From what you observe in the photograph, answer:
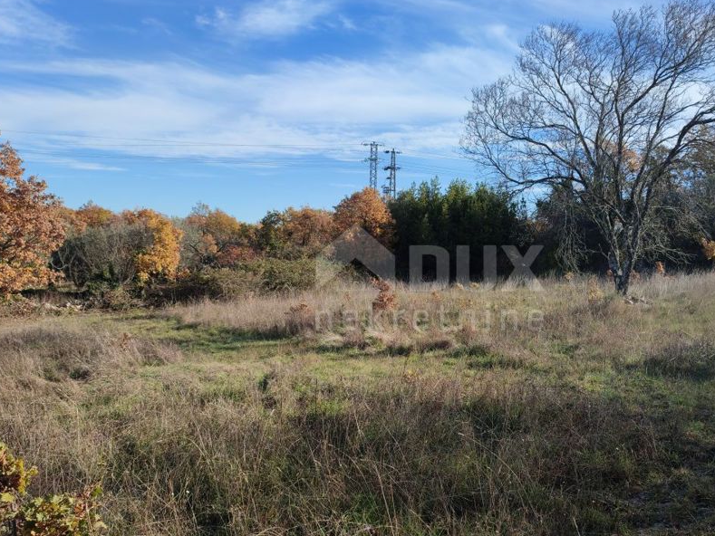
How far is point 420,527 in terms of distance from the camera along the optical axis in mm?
3238

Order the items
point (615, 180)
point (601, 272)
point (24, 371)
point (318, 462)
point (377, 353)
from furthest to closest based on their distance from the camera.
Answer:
point (601, 272), point (615, 180), point (377, 353), point (24, 371), point (318, 462)

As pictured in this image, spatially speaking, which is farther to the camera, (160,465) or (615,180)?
(615,180)

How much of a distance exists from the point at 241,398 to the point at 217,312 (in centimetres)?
790

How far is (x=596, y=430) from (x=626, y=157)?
1189 cm

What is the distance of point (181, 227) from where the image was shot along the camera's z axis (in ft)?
86.2

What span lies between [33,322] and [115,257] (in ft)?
16.1

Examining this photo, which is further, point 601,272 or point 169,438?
point 601,272

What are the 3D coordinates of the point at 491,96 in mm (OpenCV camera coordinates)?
(3552, -4515, 14940)

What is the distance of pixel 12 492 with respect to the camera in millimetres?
2883

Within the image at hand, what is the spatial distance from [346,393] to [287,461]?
1762mm

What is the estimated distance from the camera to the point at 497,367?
24.5 ft

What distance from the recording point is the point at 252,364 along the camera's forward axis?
329 inches

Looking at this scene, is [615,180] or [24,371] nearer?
[24,371]

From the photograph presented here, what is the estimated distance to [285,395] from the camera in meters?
5.69

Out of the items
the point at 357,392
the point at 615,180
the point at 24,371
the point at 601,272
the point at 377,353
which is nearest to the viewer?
the point at 357,392

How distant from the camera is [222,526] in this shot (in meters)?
3.46

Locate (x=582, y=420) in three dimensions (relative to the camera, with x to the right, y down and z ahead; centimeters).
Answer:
(188, 128, 462)

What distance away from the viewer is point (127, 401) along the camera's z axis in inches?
234

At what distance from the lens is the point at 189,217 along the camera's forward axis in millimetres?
41092

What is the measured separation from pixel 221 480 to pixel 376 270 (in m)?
20.5

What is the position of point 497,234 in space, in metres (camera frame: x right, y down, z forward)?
(6.26, -1.50, 25.05)

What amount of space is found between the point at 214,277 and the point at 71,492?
14.1m
